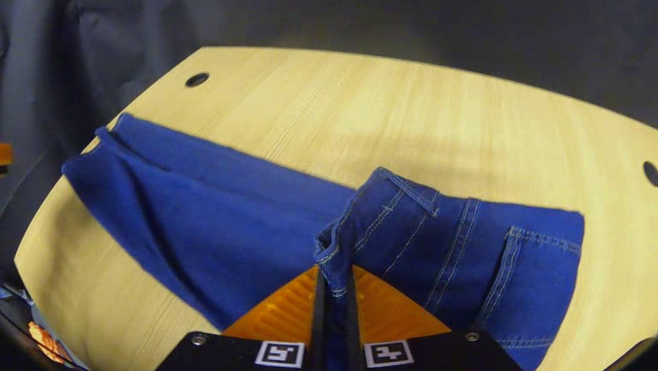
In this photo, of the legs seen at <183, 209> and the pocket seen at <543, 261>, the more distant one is the legs.
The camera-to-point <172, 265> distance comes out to 22.0 centimeters.
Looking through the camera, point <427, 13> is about 29.7 centimeters away.
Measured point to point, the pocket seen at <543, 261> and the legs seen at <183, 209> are 34.7 centimeters apart.
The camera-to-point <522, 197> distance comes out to 23.3 centimeters.
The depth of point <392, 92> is 35.6 centimeters.
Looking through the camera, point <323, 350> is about 7.5 centimeters away.
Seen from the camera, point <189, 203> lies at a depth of 27.0 centimeters.
